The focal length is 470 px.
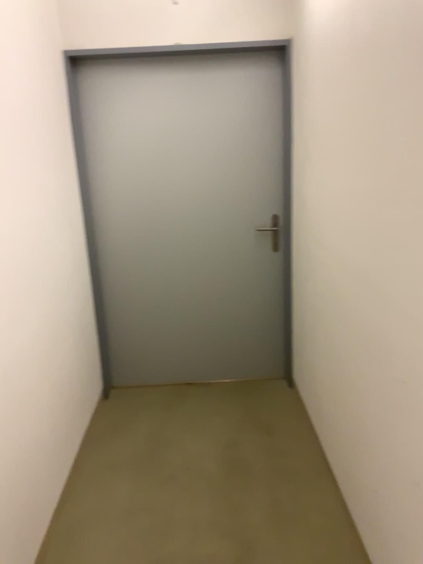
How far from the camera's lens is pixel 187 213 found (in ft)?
9.30

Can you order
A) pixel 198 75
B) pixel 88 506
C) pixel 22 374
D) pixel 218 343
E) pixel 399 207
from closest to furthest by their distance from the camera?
pixel 399 207 < pixel 22 374 < pixel 88 506 < pixel 198 75 < pixel 218 343

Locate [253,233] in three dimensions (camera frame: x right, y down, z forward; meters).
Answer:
(0.26, -0.26, 2.88)

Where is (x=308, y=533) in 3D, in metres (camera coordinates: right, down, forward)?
(0.39, 1.02, 1.88)

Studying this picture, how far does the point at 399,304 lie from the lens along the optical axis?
1.36m

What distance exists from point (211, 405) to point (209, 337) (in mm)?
437

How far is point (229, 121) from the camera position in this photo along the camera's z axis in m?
2.70

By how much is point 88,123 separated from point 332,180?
4.92ft

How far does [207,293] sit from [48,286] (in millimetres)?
1157

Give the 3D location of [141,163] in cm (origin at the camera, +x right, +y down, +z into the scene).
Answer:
(-40, -66, 275)

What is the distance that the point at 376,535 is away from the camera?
160 cm

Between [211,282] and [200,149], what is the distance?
80cm

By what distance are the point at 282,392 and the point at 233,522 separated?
1.10 metres

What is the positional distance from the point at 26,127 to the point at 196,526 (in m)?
1.72

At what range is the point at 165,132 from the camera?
2713 mm

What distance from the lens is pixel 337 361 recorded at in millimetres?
1969

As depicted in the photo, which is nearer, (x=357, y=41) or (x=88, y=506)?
(x=357, y=41)

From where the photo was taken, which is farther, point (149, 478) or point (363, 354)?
point (149, 478)

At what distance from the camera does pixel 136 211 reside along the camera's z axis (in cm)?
283

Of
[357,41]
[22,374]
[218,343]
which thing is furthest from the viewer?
[218,343]

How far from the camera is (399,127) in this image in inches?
50.0

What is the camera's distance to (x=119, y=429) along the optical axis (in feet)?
8.58

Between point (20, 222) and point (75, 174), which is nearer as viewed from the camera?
point (20, 222)
